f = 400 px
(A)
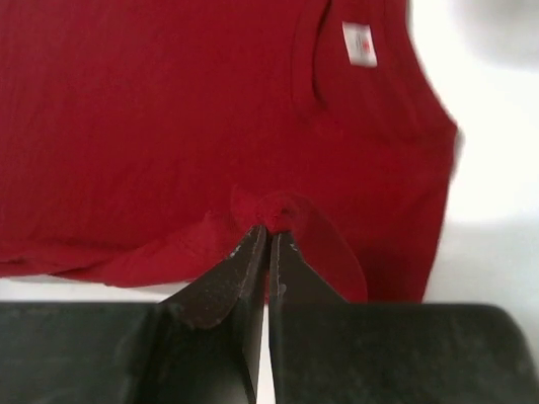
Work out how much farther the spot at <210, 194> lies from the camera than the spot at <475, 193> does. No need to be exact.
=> 12 cm.
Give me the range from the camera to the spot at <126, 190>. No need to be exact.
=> 42 cm.
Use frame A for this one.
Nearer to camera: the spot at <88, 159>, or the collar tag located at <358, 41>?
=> The collar tag located at <358, 41>.
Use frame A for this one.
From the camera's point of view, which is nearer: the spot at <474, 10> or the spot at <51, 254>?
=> The spot at <474, 10>.
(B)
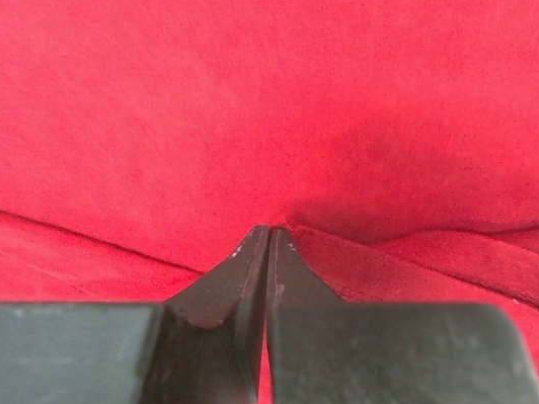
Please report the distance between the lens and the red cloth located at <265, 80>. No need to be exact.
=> 15 cm.
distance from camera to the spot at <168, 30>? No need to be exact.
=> 15 cm.
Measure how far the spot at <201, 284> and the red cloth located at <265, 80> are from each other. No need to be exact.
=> 8 cm.
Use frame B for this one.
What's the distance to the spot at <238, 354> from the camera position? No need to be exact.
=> 8 cm.
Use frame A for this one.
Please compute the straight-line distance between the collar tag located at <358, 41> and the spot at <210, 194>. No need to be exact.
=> 18 cm.
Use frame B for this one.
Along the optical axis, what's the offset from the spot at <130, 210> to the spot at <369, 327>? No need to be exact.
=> -15 cm.
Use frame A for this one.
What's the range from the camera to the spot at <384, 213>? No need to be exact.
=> 27 cm.
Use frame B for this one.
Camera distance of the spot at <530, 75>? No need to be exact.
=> 13 cm.
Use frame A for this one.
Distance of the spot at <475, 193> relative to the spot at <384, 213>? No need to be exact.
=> 6 cm.
